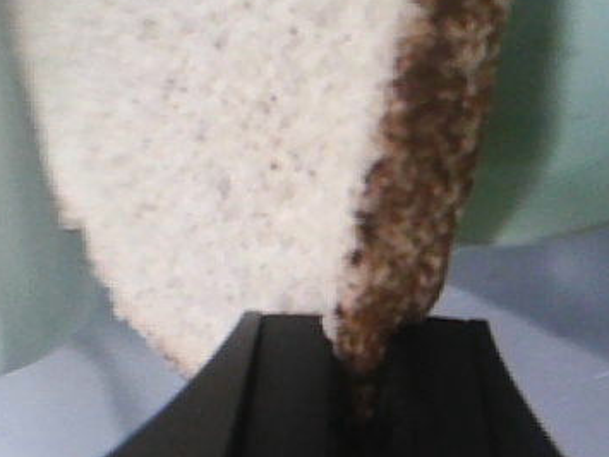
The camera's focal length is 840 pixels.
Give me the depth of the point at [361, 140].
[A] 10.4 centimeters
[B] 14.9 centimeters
[A]
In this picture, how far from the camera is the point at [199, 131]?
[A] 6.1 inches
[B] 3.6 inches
[A]
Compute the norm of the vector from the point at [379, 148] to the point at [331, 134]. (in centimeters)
2.4 centimeters
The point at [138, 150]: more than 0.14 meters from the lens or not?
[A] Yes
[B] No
[A]
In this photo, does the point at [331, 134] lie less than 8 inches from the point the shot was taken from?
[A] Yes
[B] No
[A]
